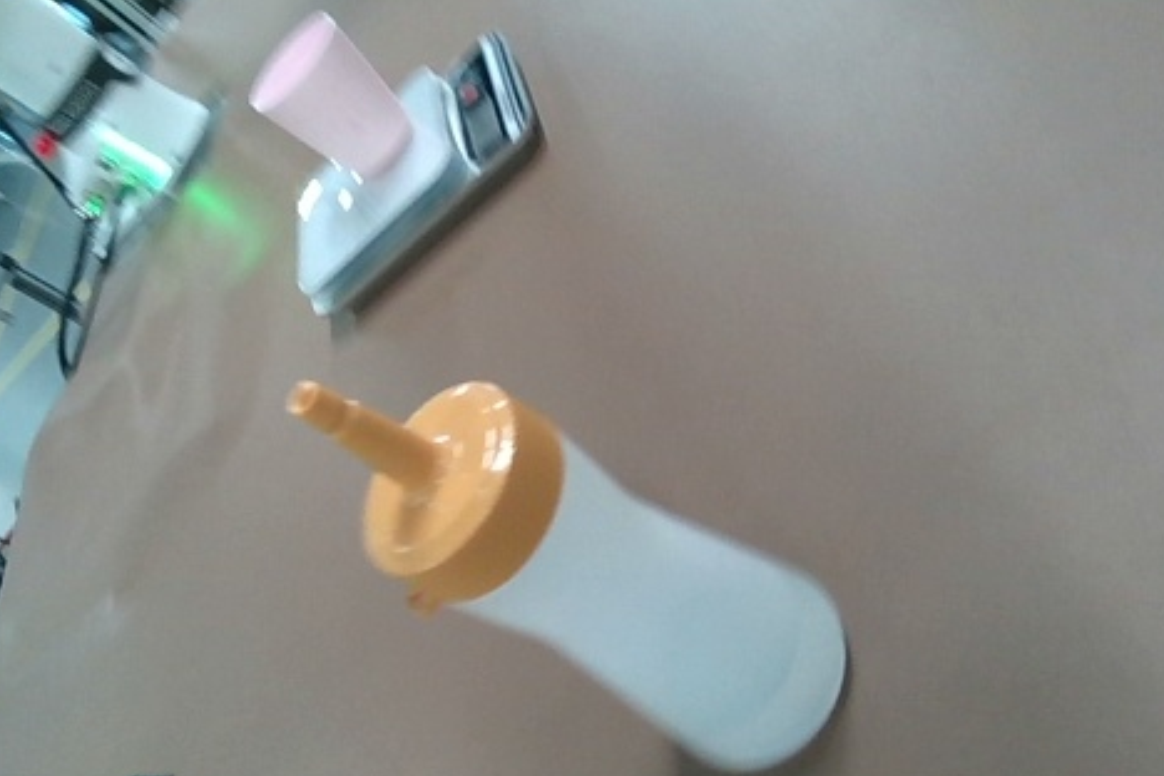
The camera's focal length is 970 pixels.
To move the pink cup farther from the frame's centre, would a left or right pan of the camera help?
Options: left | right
right
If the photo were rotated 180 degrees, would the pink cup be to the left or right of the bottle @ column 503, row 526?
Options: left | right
right
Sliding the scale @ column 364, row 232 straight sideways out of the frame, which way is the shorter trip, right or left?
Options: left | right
left
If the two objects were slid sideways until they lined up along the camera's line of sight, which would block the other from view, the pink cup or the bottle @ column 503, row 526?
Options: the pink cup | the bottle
the bottle
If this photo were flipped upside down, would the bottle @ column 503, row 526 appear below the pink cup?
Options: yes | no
no
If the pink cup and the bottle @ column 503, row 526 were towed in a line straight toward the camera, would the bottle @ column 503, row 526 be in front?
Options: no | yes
yes
